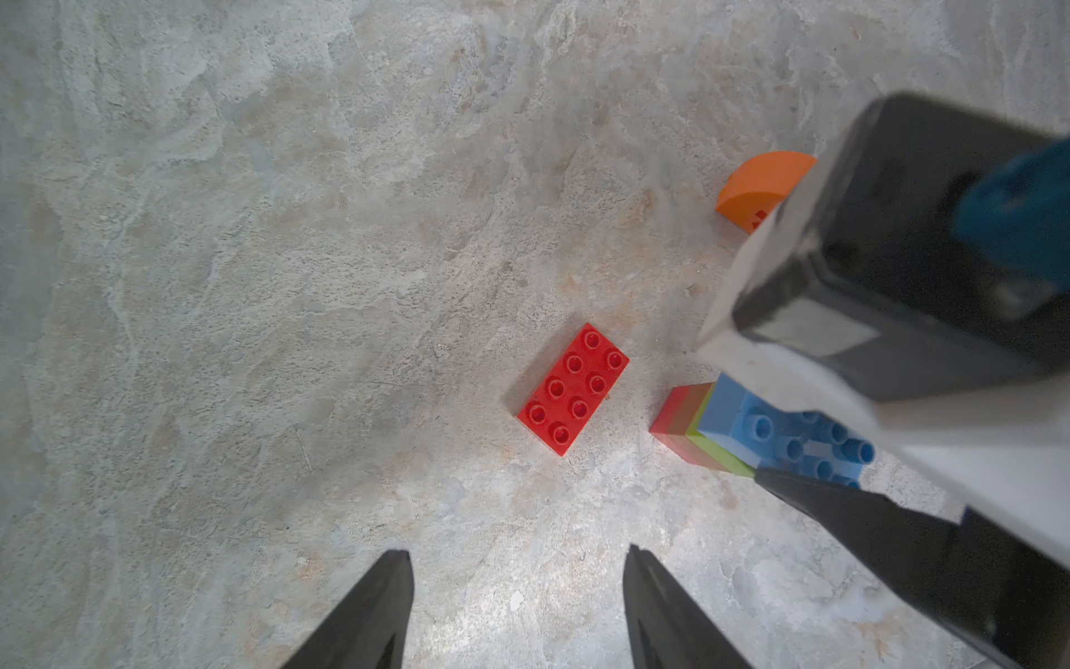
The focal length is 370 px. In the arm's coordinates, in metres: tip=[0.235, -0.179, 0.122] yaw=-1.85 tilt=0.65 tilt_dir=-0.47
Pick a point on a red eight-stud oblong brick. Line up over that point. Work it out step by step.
Red eight-stud oblong brick: at (566, 398)
Spot straight below the gripper: (492, 486)
Offset right in the image ≈ 0.037 m
Offset up in the image ≈ 0.044 m
Image right, in the arm's axes = (cos(yaw), sin(yaw)) = (cos(-1.85), sin(-1.85)) = (-0.276, -0.961)
Image up, in the arm's axes = (-sin(yaw), cos(yaw)) = (0.961, -0.276)
Move = offset right × image right + offset up × image up = 0.037 × (-0.276, -0.961) + 0.044 × (0.961, -0.276) = (0.032, -0.048) m
New position = tip + move = (0.235, -0.179) + (0.032, -0.048) = (0.267, -0.227) m
Distance to move = √(0.032² + (-0.048)²) = 0.058 m
Lined up already (within 0.02 m)? 0.058 ≥ 0.02, so no
